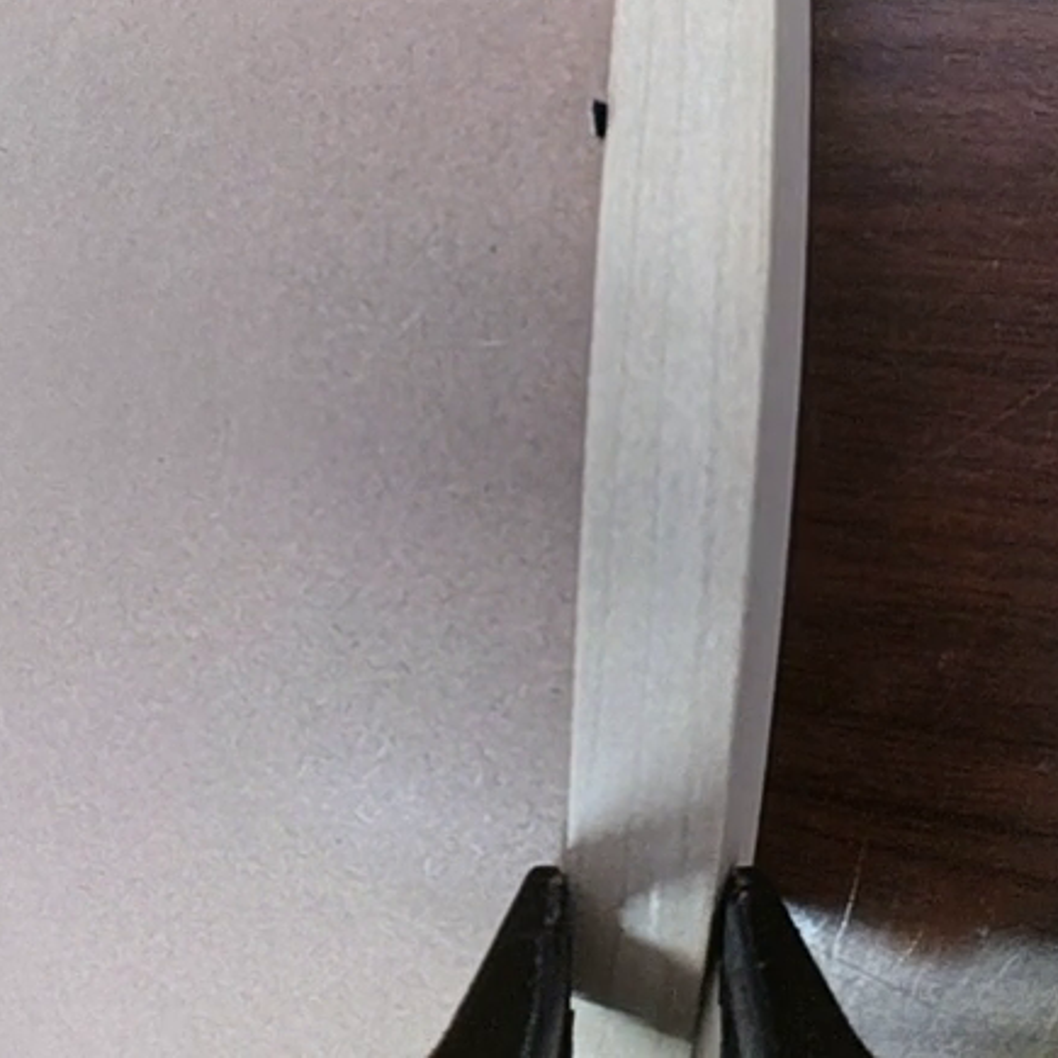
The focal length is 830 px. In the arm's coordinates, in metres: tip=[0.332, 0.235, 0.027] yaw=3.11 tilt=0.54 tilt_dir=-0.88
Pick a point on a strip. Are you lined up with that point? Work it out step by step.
Strip: pixel (699, 302)
Spot straight below the gripper: (645, 911)
Offset right in the image ≈ 0.009 m
Offset up in the image ≈ 0.071 m
Image right, in the arm's axes = (cos(yaw), sin(yaw)) = (cos(3.11), sin(3.11)) = (-1.000, 0.032)
Image up, in the arm's axes = (-sin(yaw), cos(yaw)) = (-0.032, -1.000)
Move = offset right · image right + offset up · image up = 0.009 · (-1.000, 0.032) + 0.071 · (-0.032, -1.000) = (-0.011, -0.071) m
Target = tip + move = (0.332, 0.235) + (-0.011, -0.071) = (0.321, 0.164) m
Distance to move = √((-0.011)² + (-0.071)²) = 0.072 m
Lined up (within 0.02 m)? 0.072 ≥ 0.02, so no
